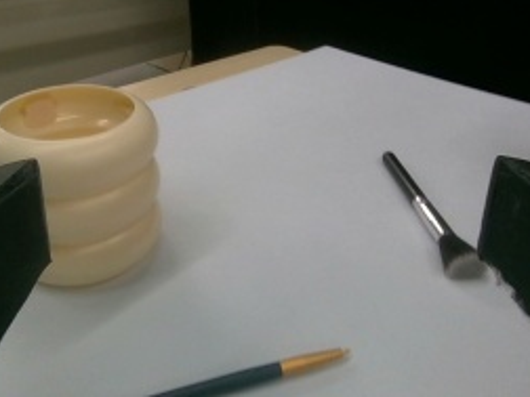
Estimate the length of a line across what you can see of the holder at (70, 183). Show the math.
Real size ≈ 12.8 cm
Edges: (42, 90), (132, 268)
Size in the image = √((132 − 42)² + (268 − 90)²) = 199 px
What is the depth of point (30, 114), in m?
0.293
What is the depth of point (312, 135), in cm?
45.8
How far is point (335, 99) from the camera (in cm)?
54.1
